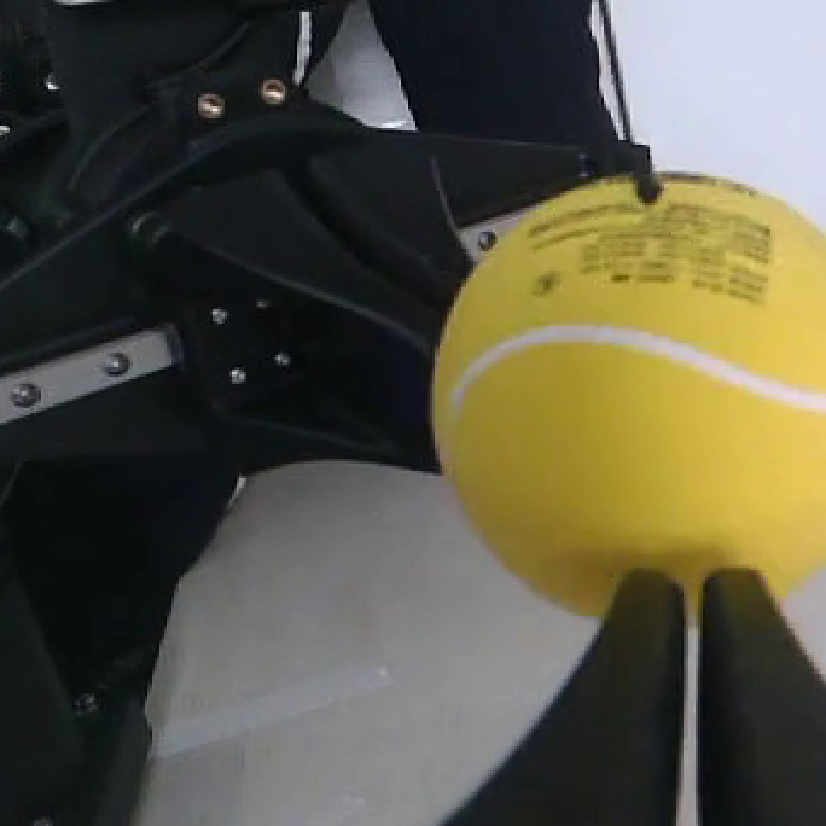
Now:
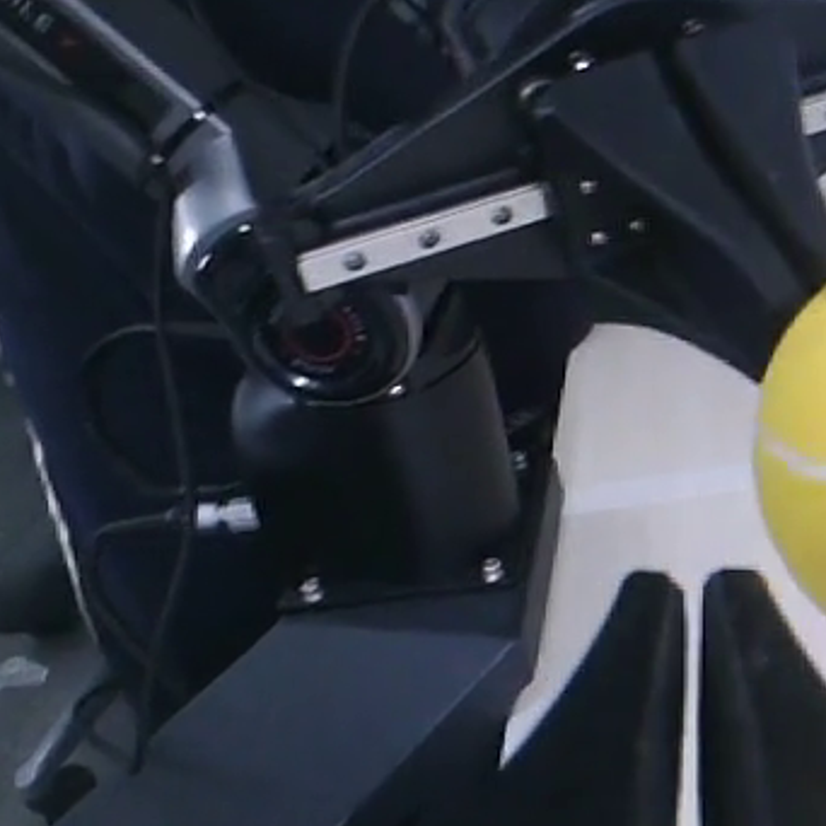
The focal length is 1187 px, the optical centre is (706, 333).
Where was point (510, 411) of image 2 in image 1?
[114, 655]
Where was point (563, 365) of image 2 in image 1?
[171, 596]
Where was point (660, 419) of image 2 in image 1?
[272, 634]
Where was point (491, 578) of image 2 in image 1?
out of view
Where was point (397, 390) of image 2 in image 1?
out of view
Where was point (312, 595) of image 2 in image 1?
out of view
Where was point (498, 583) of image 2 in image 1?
out of view
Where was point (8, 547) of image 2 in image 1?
out of view
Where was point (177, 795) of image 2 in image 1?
out of view
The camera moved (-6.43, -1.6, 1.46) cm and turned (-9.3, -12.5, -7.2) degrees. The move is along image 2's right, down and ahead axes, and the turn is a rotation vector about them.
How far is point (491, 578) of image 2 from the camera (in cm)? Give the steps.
In image 1: out of view, so can't triangulate
Depth by eye: about 46.4 cm
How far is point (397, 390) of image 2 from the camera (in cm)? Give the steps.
In image 1: out of view, so can't triangulate
Depth by eye: about 42.6 cm
